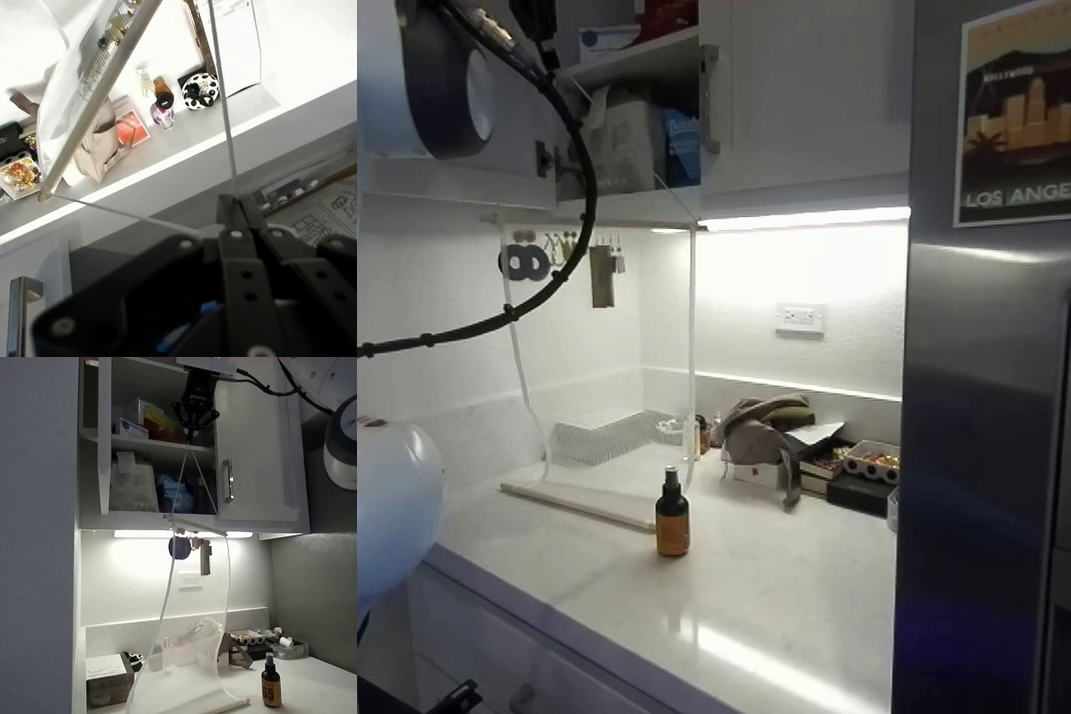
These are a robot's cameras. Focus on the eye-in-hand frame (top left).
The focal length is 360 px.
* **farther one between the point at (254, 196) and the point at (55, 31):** point at (55, 31)
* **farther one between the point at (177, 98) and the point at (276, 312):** point at (177, 98)
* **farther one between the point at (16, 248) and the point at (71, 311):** point at (16, 248)
